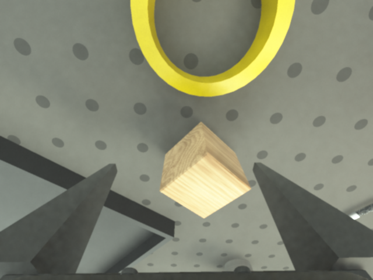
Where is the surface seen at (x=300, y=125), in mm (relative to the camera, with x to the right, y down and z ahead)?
(111, -15, 162)

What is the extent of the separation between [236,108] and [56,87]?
158 millimetres

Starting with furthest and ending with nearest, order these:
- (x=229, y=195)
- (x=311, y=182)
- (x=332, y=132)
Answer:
(x=311, y=182)
(x=332, y=132)
(x=229, y=195)

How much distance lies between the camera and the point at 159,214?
22.9cm

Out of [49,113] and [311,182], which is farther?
[311,182]

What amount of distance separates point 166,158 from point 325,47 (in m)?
0.160

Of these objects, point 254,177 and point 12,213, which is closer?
point 254,177

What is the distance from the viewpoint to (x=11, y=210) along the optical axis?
219mm

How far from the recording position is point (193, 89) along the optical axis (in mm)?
120

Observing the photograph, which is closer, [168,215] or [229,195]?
[229,195]

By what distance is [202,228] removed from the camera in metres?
0.248

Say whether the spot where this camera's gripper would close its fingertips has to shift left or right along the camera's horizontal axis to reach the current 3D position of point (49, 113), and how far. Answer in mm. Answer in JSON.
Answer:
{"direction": "left", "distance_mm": 125}

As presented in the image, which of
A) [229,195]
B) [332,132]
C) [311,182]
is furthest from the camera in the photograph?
[311,182]

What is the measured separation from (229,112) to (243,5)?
0.256 ft

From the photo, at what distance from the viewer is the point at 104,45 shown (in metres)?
0.126

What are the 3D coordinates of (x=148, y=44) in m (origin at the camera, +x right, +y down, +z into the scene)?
(-0.024, -0.060, 0.105)

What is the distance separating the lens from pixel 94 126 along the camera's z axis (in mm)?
161

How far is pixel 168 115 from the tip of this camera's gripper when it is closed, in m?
0.054

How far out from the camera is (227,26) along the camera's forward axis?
0.121m

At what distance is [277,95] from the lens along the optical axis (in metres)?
0.147

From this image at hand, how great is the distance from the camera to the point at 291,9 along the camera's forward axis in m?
0.097

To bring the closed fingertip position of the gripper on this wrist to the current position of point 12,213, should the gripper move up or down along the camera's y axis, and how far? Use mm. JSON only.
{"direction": "down", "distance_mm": 77}

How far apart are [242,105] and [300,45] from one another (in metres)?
0.060

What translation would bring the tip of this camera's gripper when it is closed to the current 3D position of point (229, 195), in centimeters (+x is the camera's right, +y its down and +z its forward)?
(3.6, 2.5, 0.9)

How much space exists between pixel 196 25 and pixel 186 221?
23.3cm

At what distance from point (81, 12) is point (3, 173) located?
0.195 meters

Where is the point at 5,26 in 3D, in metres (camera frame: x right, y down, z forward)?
(-0.130, -0.082, 0.119)
